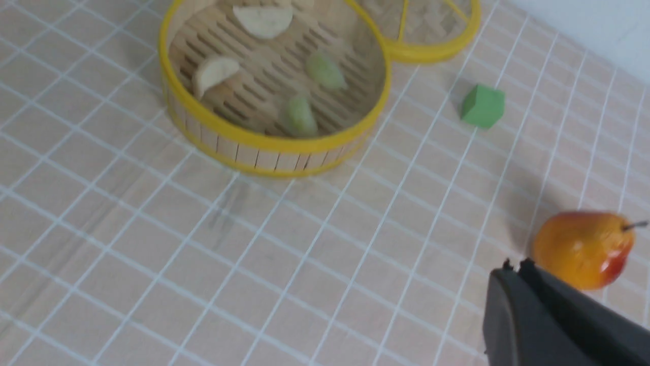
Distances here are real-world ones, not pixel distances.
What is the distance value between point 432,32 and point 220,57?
270mm

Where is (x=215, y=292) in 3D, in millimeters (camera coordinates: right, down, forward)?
(-99, 84, 384)

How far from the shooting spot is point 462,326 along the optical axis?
1.378ft

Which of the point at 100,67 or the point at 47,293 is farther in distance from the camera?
the point at 100,67

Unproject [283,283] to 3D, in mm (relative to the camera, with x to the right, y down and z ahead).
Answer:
(-44, 80, 400)

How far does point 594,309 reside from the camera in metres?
0.085

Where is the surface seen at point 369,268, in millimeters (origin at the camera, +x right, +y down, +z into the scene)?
(33, 71, 426)

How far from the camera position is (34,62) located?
0.443 meters

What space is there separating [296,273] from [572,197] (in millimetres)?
330

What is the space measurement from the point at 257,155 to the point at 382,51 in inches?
6.91

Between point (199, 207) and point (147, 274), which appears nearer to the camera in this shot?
point (147, 274)

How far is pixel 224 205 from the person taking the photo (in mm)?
422

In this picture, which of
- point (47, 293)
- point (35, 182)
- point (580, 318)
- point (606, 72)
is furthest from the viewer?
point (606, 72)

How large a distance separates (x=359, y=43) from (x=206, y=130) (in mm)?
205

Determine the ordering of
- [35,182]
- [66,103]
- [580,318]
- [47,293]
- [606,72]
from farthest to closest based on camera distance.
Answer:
[606,72]
[66,103]
[35,182]
[47,293]
[580,318]

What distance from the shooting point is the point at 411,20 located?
0.564 m

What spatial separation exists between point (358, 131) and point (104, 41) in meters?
0.281

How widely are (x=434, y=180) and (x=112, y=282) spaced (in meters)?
0.319

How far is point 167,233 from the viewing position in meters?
0.398

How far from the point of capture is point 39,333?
0.342 m

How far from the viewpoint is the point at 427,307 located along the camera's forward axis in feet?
1.380

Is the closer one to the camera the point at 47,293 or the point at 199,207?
the point at 47,293

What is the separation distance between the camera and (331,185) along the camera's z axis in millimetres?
458
